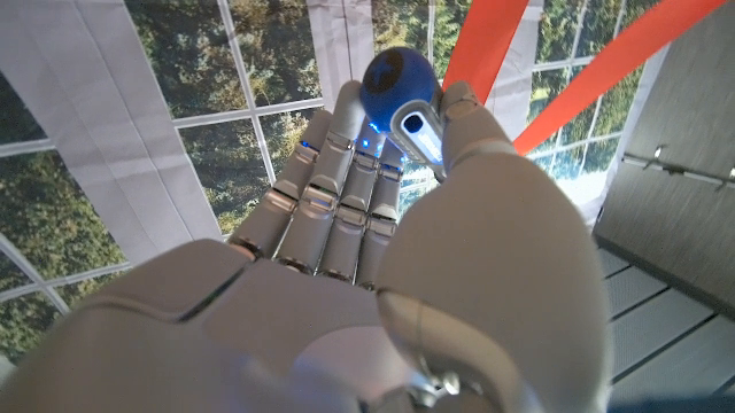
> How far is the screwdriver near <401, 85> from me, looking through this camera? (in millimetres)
101mm
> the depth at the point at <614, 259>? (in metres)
1.854m
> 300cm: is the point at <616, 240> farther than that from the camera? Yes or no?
no
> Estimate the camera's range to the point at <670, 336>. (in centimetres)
134.6cm
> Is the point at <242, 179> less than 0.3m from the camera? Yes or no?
no
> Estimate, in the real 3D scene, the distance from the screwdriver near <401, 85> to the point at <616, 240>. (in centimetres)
254.2cm
